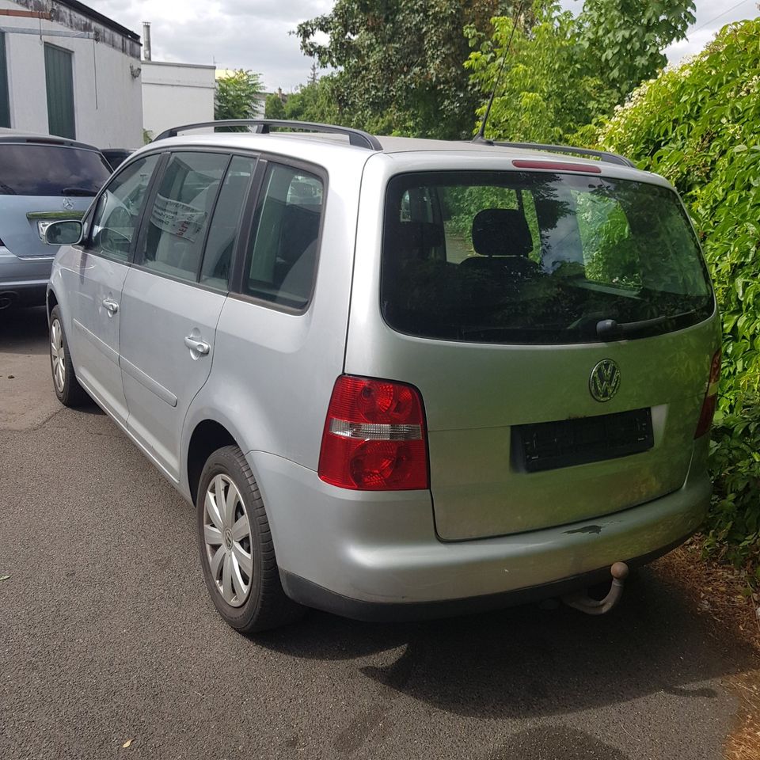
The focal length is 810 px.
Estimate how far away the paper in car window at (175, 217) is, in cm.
362.1
